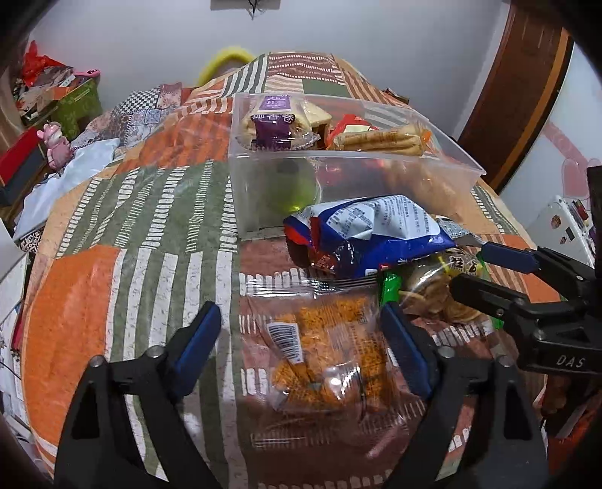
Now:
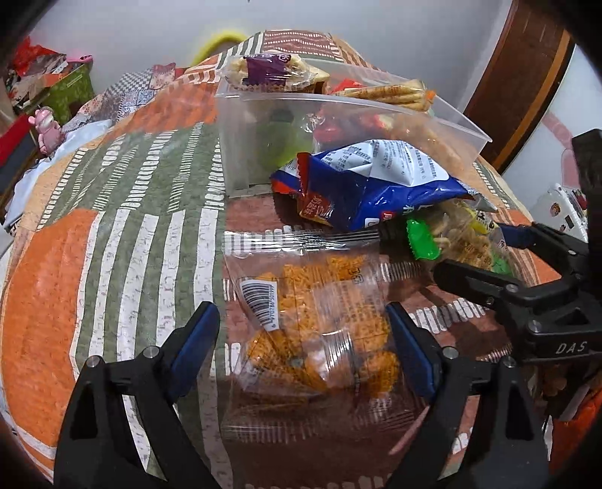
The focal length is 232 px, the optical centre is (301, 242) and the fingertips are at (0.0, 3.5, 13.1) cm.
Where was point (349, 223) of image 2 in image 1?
[352, 274]
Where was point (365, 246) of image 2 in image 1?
[366, 289]
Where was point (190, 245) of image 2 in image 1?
[209, 284]
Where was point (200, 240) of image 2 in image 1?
[218, 281]
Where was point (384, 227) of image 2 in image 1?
[382, 274]
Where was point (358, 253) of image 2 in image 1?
[360, 296]
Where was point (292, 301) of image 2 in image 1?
[310, 338]
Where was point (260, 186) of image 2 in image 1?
[269, 229]
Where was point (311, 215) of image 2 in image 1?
[321, 267]
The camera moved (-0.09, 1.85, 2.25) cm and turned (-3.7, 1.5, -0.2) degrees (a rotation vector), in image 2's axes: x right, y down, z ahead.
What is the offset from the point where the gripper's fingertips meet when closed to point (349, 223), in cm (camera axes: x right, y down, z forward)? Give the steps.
Same point in image 1: (352, 274)
Lens distortion: small
Corrected for the turn = (352, 274) rotated by (3.7, -1.5, 0.2) degrees = (345, 259)
Shift in y = 259 - 223 = 36 px
Pixels from centre = 259 - 242 = 17 px
Depth = (focal length × move down - pixels from centre × move ahead) / shift = (232 × 1.85 - 17 × 2.25) / 36 = (429.2 - 38.25) / 36 = 390.95 / 36 = 10.9 cm
Right of the camera = (x - centre x) × depth / focal length = (349 - 301) × 10.9 / 232 = 2.3 cm
Down from the camera = (y - centre y) × depth / focal length = (223 - 242) × 10.9 / 232 = -0.9 cm
From the fingertips = (right, down, depth) - fingertips = (2.3, -0.9, 10.9) - (0.0, 3.5, 13.1) = (2.3, -4.4, -2.2) cm
Between the fingers? no
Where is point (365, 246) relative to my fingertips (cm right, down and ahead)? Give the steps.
Same point in image 1: (366, 289)
Lens distortion: small
Corrected for the turn = (366, 289) rotated by (3.7, -1.5, 0.2) degrees = (359, 274)
Shift in y = 274 - 246 = 28 px
Pixels from centre = 274 - 242 = 32 px
Depth = (focal length × move down - pixels from centre × move ahead) / shift = (232 × 1.85 - 32 × 2.25) / 28 = (429.2 - 72) / 28 = 357.2 / 28 = 12.8 cm
Right of the camera = (x - centre x) × depth / focal length = (365 - 301) × 12.8 / 232 = 3.5 cm
Down from the camera = (y - centre y) × depth / focal length = (246 - 242) × 12.8 / 232 = 0.2 cm
From the fingertips = (right, down, depth) - fingertips = (3.5, 0.2, 12.8) - (0.0, 3.5, 13.1) = (3.5, -3.3, -0.3) cm
Between the fingers? no
